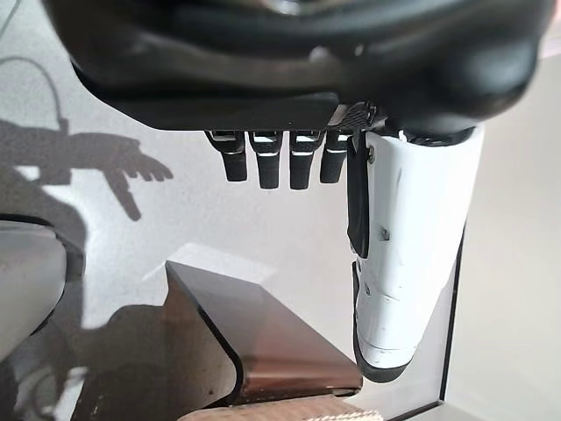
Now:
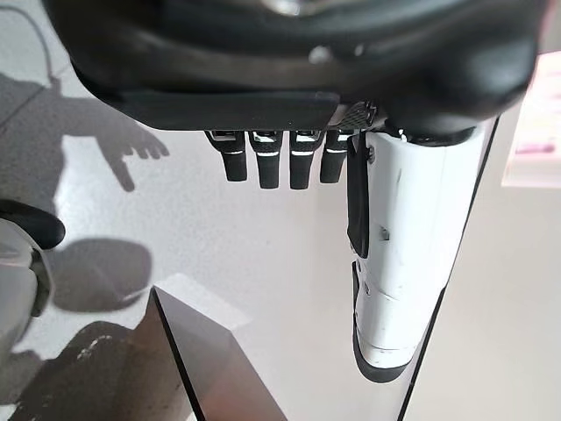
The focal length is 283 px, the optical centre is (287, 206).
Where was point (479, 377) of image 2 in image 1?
[518, 266]
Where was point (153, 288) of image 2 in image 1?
[167, 262]
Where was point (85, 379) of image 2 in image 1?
[132, 361]
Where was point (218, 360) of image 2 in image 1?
[249, 309]
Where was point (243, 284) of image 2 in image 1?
[257, 238]
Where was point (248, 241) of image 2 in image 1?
[249, 194]
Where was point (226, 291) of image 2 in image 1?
[243, 248]
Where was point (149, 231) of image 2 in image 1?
[142, 208]
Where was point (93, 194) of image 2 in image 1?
[69, 185]
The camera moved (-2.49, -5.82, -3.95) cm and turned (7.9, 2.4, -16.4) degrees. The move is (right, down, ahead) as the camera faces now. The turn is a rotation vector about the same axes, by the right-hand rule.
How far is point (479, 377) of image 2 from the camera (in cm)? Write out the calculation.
Same point in image 1: (518, 266)
Lens distortion: small
With the camera's turn undone = (518, 266) rotated by (-7.9, -2.4, 16.4) degrees = (479, 369)
Shift in y = 369 − 377 = -8 px, too small to triangulate
Depth ≈ 122.5 cm
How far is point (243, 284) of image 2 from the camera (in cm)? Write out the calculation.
Same point in image 1: (257, 238)
Lens distortion: small
With the camera's turn undone = (257, 238) rotated by (-7.9, -2.4, 16.4) degrees = (231, 266)
Shift in y = 266 − 284 = -18 px
Pixels from centre = 266 − 206 = 60 px
Depth = (focal length × move down − pixels from centre × move ahead) / shift = (283 × (-5.82) − 60 × (-3.95)) / (-18) = (-1647.06 − (-237)) / (-18) = -1410.06 / (-18) = 78.3 cm
